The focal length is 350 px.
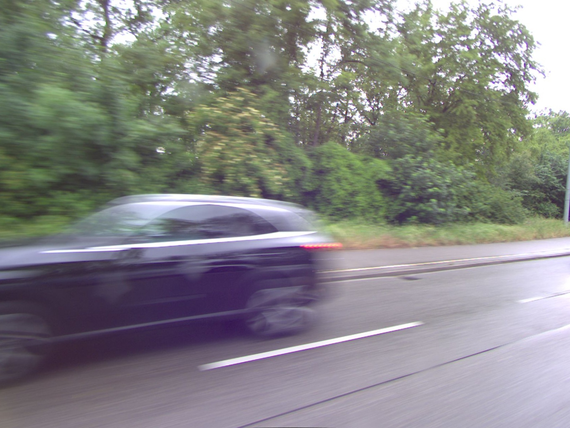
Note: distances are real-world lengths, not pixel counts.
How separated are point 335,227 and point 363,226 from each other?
32.4 feet

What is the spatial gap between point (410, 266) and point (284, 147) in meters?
8.35

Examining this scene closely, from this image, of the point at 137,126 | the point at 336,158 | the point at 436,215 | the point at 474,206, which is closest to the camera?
the point at 137,126

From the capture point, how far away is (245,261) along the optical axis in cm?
404

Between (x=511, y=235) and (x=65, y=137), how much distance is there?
821 inches

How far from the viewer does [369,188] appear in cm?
1668

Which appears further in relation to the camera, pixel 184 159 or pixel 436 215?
pixel 436 215

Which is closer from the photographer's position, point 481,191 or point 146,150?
point 146,150

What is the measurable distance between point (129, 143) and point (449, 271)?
1011 cm

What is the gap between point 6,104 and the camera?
31.4 ft

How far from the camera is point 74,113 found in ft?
29.5

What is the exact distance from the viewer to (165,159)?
13431 millimetres

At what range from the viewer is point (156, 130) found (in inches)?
462

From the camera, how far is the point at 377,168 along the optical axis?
16.5m

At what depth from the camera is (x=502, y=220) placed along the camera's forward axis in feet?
70.5

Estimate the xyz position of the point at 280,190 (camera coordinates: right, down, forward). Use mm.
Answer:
(-155, -899, 14164)

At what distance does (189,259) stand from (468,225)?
17157mm

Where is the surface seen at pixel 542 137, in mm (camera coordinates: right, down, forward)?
(31312, -8873, 41856)

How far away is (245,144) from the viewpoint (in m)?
14.0

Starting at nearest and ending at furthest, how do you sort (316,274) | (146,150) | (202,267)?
(202,267) < (316,274) < (146,150)

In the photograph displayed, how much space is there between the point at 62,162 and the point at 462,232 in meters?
15.7

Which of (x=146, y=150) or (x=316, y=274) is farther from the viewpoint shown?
(x=146, y=150)

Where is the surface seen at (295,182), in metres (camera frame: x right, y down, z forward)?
(0.50, -1.45, 16.55)
